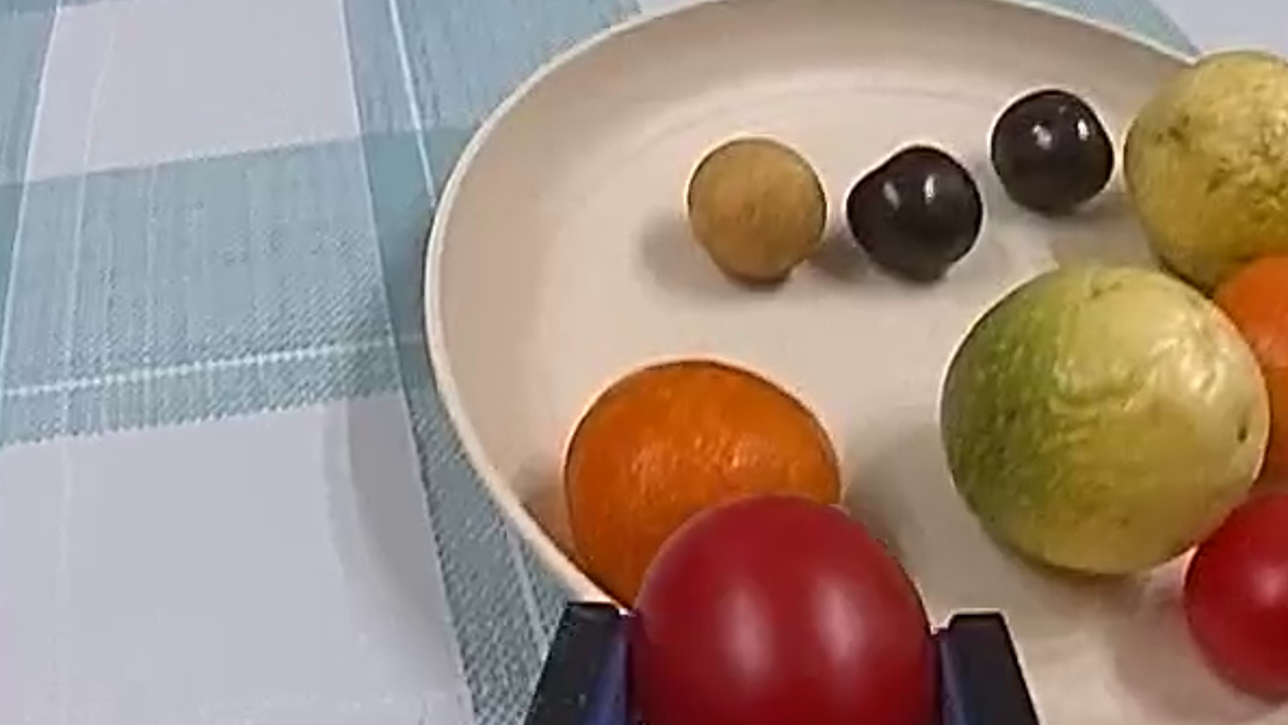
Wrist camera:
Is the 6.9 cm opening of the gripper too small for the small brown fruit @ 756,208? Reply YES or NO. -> NO.
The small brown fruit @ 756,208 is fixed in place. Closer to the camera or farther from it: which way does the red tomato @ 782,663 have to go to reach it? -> Farther.
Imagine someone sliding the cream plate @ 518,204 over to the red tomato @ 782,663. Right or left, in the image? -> Right.
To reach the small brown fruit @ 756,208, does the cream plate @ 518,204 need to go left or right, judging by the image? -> Right.
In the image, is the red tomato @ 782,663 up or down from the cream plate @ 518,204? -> Down.
